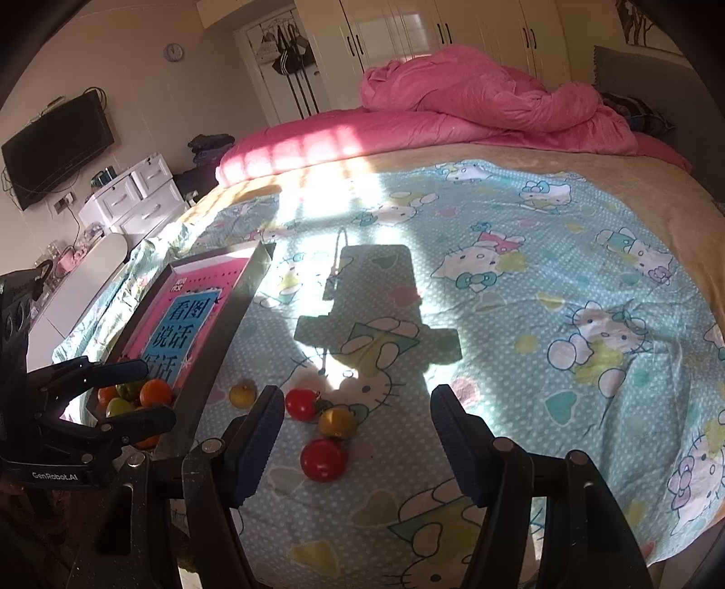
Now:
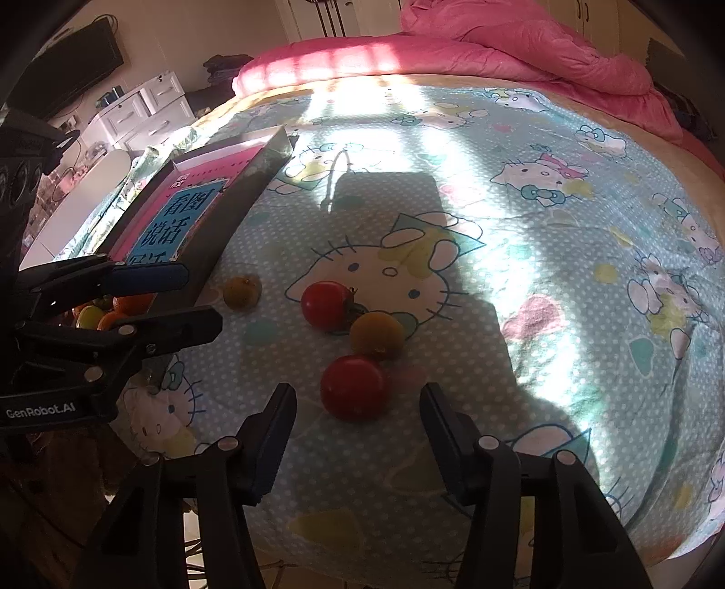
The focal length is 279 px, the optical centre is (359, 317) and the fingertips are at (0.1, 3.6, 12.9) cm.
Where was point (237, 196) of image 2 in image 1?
[230, 310]
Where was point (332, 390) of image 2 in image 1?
[307, 462]
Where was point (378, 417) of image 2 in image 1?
[340, 478]
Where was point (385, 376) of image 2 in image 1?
[343, 451]
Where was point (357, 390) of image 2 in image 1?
[323, 461]
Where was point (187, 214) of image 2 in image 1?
[190, 322]
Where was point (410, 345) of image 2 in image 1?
[362, 428]
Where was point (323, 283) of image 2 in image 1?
[299, 389]
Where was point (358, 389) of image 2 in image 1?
[323, 461]
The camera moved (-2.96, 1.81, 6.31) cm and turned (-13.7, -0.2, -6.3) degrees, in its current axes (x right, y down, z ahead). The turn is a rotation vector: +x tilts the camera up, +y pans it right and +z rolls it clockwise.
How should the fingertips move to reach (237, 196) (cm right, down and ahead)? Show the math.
Match in image 1: (230, 310)
Lens distortion: too large to triangulate
Depth by eye ~ 21.2 cm
Right of the camera ~ -10.8 cm
Down from the camera ~ -10.6 cm
From the fingertips = (right, down, depth) - fingertips = (-10.8, -10.6, 21.2) - (0.1, 3.6, 12.9) = (-10.9, -14.2, 8.3) cm
Would the fingertips close on that exact spot? no
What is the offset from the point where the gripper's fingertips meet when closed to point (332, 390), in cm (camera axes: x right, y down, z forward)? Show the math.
Match in image 1: (307, 462)
Lens distortion: too large to triangulate
Depth by eye ~ 11.5 cm
Right of the camera = (x - centre x) * depth / focal length = (332 - 359) * 11.5 / 279 = -1.1 cm
Down from the camera = (y - centre y) * depth / focal length = (390 - 317) * 11.5 / 279 = 3.0 cm
From the fingertips = (right, down, depth) - fingertips = (-1.1, 3.0, 11.5) - (0.1, 3.6, 12.9) = (-1.2, -0.6, -1.4) cm
Would the fingertips close on that exact spot? yes
